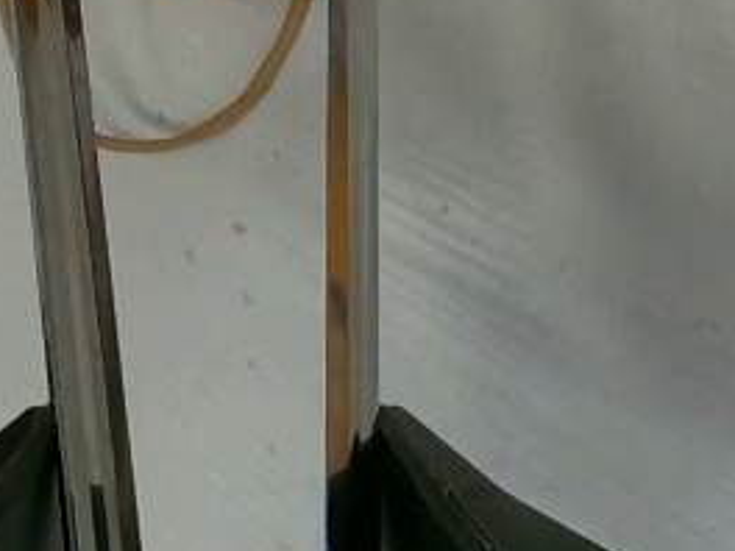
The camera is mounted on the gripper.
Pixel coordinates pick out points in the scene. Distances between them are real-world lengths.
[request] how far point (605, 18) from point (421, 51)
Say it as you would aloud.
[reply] Four centimetres
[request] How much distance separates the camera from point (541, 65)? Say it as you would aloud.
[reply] Twenty-two centimetres
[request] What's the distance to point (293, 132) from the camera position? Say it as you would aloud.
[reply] Twenty-four centimetres
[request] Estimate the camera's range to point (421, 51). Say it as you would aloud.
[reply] Twenty-three centimetres
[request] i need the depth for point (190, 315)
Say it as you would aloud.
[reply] Twenty-six centimetres
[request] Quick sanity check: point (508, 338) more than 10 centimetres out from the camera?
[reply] Yes
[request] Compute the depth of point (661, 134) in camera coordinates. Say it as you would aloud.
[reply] Twenty-one centimetres
